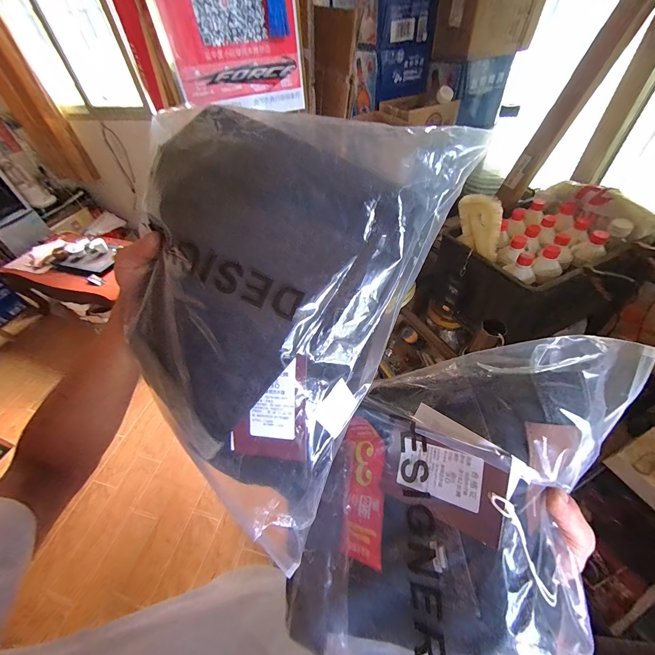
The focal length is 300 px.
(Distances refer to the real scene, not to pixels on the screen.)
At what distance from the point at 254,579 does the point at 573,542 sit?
51.3 centimetres

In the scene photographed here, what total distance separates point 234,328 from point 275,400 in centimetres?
6.9

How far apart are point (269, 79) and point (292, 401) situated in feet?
1.87

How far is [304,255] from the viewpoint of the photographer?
240 mm

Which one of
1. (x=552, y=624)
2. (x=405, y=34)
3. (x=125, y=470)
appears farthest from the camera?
(x=125, y=470)

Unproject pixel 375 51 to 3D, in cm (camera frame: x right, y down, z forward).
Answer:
(12.4, -71.7, 77.0)

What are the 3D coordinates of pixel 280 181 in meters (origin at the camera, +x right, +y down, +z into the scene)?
(-0.037, -0.116, 0.235)

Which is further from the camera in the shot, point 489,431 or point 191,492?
point 191,492

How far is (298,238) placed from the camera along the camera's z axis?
23.9 cm

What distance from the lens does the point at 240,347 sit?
0.24 m

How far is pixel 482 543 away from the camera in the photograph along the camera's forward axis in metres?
0.22

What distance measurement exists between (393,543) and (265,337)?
215mm

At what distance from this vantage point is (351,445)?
34.9 centimetres

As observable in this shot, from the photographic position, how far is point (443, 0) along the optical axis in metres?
0.72

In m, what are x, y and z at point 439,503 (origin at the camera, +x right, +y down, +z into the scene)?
(0.093, 0.147, 0.247)

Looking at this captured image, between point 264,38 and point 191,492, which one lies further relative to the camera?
point 191,492

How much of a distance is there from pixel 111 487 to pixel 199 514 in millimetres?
488

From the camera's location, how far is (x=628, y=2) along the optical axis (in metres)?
0.57

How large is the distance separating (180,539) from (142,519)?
23.8cm

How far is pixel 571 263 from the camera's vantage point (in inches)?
25.72

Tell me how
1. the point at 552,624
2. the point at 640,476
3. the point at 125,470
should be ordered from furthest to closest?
the point at 125,470
the point at 640,476
the point at 552,624

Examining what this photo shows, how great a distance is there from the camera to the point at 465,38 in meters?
0.71

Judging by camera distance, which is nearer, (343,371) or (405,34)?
(343,371)
